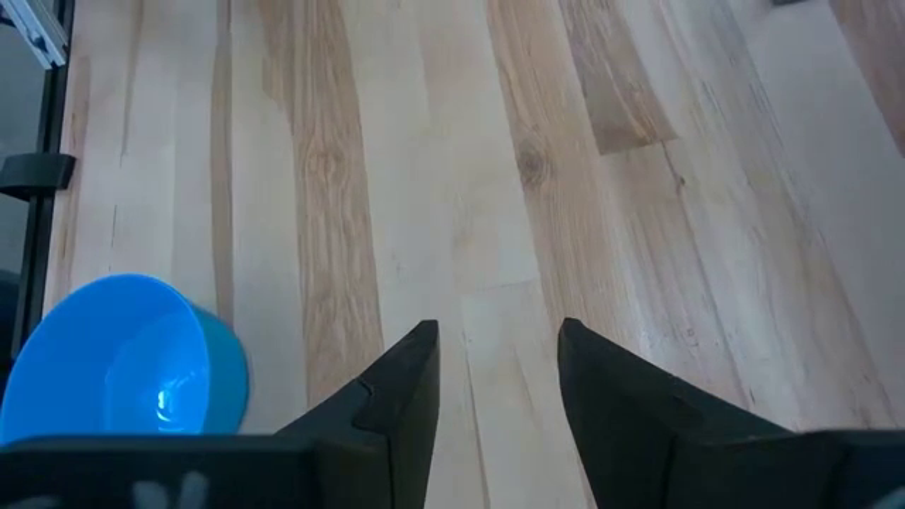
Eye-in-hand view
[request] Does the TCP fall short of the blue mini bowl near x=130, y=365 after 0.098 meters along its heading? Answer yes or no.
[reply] yes
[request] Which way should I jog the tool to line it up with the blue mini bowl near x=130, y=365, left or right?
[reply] left
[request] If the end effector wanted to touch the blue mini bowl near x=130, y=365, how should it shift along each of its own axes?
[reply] left by 0.201 meters, down by 0.097 meters and forward by 0.131 meters
